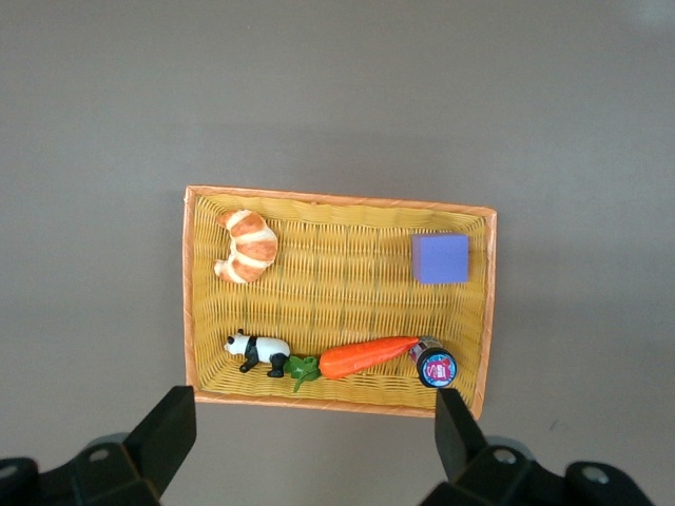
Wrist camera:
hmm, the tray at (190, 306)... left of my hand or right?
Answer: Left.
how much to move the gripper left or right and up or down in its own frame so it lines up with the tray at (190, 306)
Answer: Left: 7.3 in; down: 1.3 in.
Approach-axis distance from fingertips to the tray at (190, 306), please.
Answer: 14.4 in.
